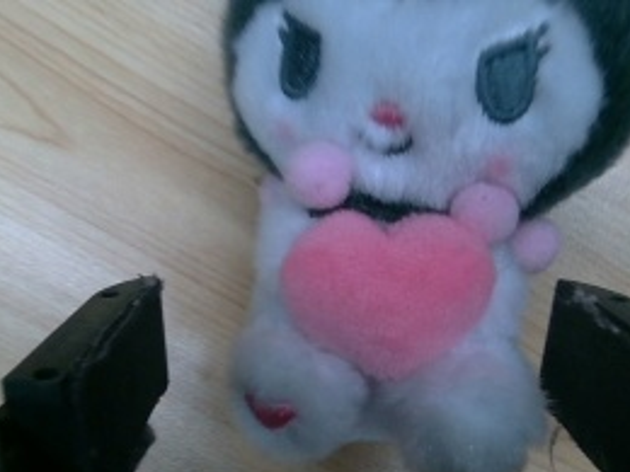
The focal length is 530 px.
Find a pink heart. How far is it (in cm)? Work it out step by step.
Position in the image: (386, 284)
Edges: (305, 235), (469, 330)
Size in pixels = √((469 - 305)² + (330 - 235)²) = 190 px
Real size ≈ 2.8 cm
Depth = focal length · real size / size in pixels = 530 · 2.8 / 190 = 7.8 cm
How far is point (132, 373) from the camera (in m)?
0.082
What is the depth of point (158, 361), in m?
0.095
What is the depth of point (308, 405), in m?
0.079
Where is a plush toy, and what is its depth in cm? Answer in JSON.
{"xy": [432, 112], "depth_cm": 7.4}
